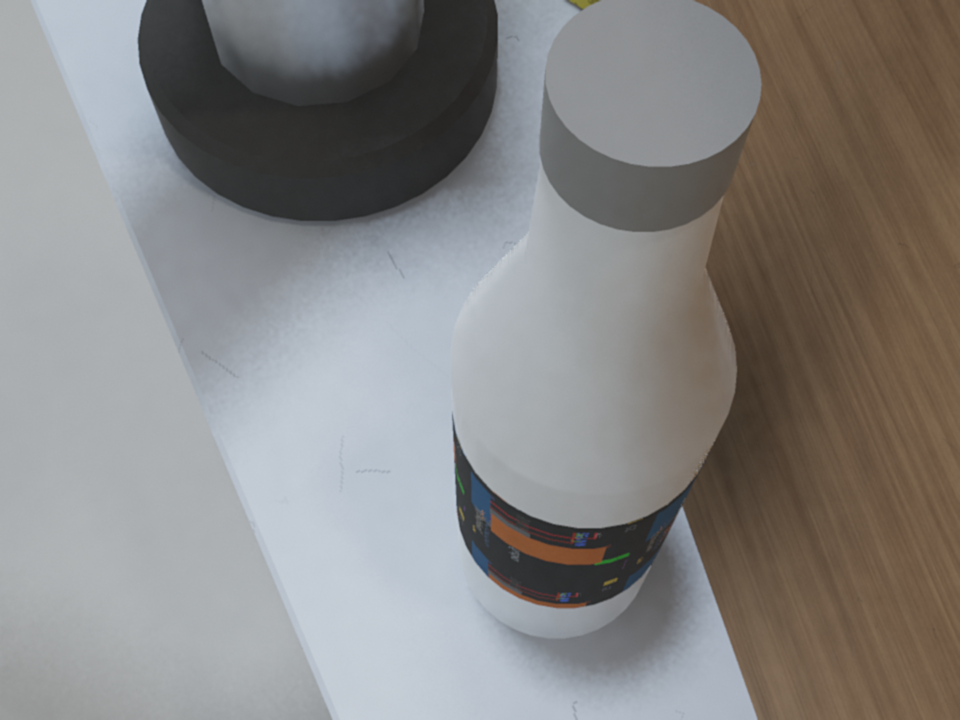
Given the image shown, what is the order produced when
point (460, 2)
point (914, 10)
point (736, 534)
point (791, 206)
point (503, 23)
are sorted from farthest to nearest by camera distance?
point (503, 23), point (460, 2), point (736, 534), point (791, 206), point (914, 10)

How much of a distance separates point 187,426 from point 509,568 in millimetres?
933

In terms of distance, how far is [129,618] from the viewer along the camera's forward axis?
111.1 cm

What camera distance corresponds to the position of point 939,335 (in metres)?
0.193

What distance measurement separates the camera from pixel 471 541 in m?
0.320

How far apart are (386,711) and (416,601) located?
0.034 m

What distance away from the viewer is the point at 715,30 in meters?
0.170

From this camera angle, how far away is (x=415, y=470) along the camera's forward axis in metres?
0.386

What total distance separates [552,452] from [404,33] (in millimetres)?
213

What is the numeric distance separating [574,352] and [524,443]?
0.096 ft

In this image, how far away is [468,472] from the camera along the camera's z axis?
27.3 centimetres

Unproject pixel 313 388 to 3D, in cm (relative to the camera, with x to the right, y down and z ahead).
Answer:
(-5.5, 0.9, 39.8)

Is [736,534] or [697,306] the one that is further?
[736,534]

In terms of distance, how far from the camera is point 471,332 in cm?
23.9

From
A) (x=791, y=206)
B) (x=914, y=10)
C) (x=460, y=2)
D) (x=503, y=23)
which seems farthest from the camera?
(x=503, y=23)

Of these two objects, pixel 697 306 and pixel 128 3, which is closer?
pixel 697 306

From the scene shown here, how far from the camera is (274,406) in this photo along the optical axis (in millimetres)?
395

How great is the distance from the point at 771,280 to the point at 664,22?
10.1 centimetres

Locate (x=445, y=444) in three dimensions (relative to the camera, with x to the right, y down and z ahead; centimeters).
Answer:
(-1.1, 2.7, 39.0)

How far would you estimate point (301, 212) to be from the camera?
41.5 centimetres

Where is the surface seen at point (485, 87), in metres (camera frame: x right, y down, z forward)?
(0.002, -0.095, 0.416)

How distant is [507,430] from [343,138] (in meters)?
0.192
